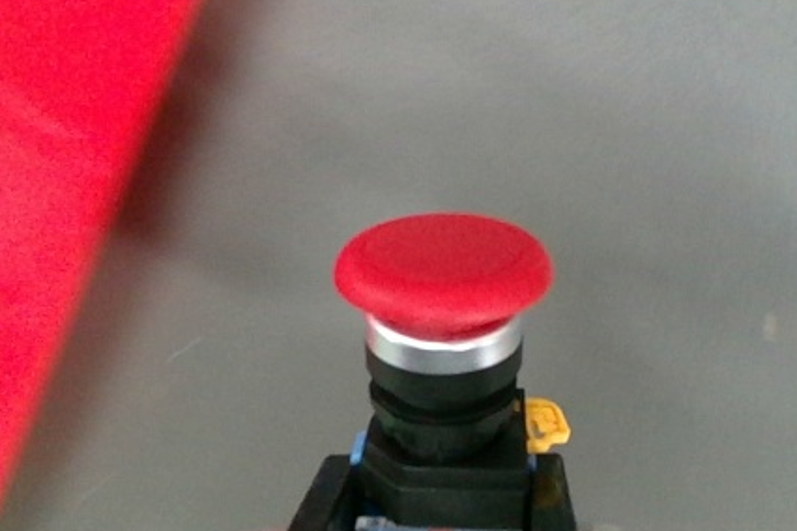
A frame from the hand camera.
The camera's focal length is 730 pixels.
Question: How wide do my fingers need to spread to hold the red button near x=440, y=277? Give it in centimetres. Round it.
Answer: 4 centimeters, roughly.

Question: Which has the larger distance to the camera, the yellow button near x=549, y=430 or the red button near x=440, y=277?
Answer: The yellow button is deeper.

